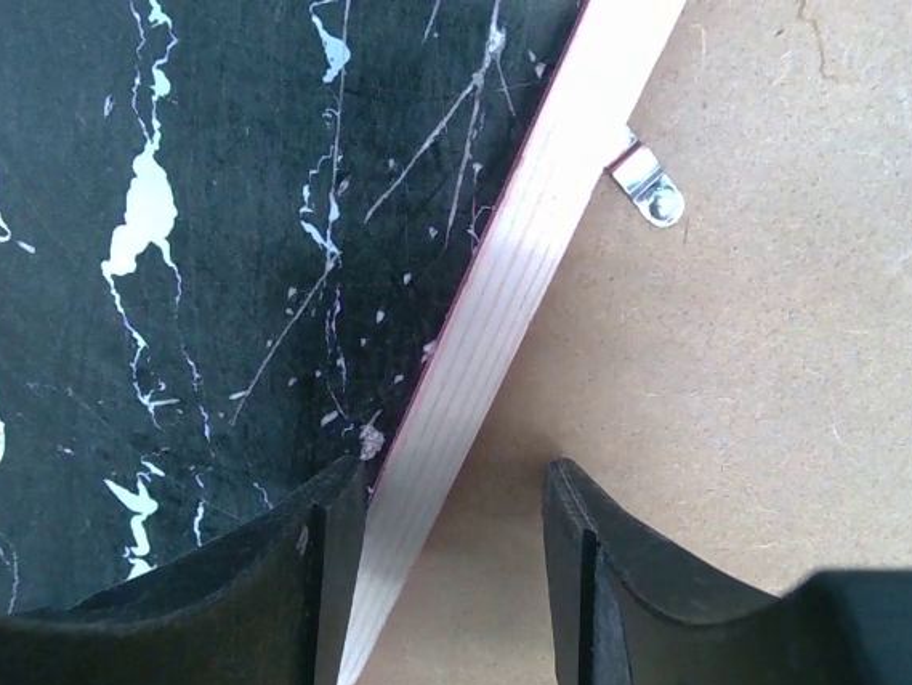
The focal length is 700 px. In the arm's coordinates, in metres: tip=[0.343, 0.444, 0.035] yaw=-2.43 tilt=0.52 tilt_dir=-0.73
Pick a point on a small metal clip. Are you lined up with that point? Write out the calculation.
Small metal clip: at (638, 175)
Where the gripper would land: (450, 474)
Error right in the image ≈ 0.035 m
Error up in the image ≈ 0.061 m
Image right, in the arm's axes = (cos(yaw), sin(yaw)) = (cos(-2.43), sin(-2.43)) = (-0.757, -0.653)
Image up, in the arm's axes = (-sin(yaw), cos(yaw)) = (0.653, -0.757)
Move = error right · image right + error up · image up = 0.035 · (-0.757, -0.653) + 0.061 · (0.653, -0.757) = (0.013, -0.069) m
Goal = tip + move = (0.343, 0.444) + (0.013, -0.069) = (0.356, 0.375) m
Length of the move = √(0.013² + (-0.069)²) = 0.070 m
Lined up (within 0.02 m)? 0.070 ≥ 0.02, so no
